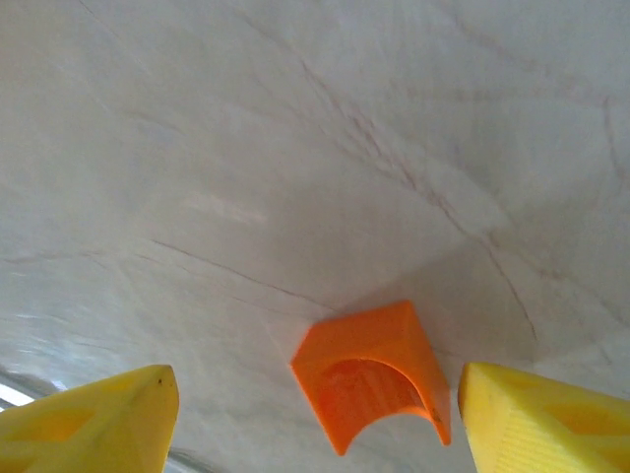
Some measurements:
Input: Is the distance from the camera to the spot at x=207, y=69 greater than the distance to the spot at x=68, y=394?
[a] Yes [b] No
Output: a
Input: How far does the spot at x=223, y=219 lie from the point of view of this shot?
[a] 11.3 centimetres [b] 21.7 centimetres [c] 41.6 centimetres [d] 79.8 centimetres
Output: a
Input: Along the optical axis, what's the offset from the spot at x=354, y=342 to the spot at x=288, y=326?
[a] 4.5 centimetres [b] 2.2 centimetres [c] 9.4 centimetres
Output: b
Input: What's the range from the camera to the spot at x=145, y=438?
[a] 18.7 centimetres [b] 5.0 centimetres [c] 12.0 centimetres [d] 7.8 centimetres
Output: d
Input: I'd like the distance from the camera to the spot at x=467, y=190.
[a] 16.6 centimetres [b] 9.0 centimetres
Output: b
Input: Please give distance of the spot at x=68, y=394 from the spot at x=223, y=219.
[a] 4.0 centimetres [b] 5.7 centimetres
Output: b
